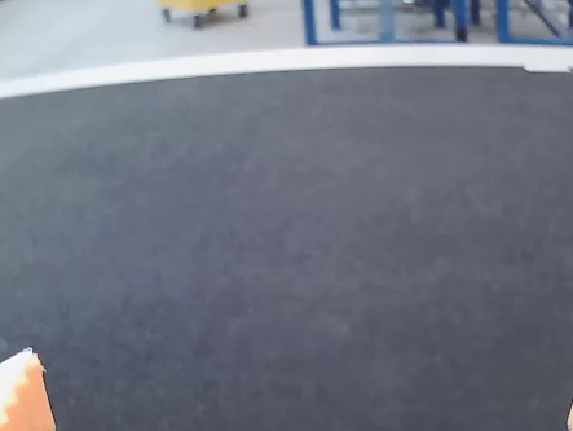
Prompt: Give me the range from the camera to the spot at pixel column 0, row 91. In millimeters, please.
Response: Roughly 1115 mm.

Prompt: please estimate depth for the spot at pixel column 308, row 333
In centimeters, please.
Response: 43.9 cm from the camera.

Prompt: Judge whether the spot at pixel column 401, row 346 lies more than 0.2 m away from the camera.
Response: yes

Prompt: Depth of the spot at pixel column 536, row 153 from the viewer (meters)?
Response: Somewhere near 0.653 m.

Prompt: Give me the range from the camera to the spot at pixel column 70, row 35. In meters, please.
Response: Roughly 5.243 m.

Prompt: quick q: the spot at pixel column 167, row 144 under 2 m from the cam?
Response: yes

